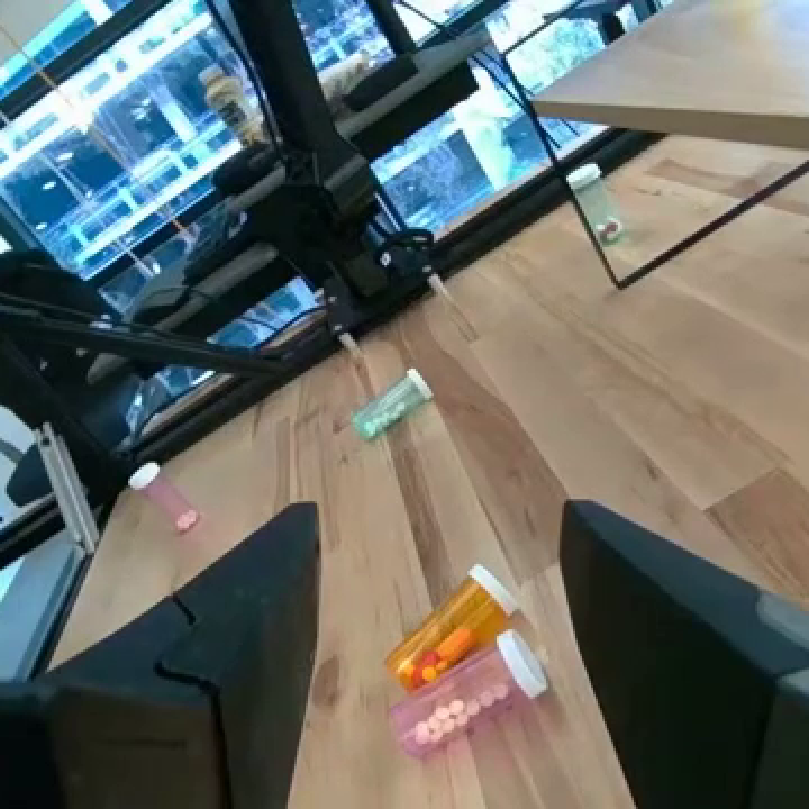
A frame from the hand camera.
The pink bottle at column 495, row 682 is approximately 2.7 cm in width.
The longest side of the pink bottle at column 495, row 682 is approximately 6.9 cm.
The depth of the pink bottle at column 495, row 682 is 30.4 cm.
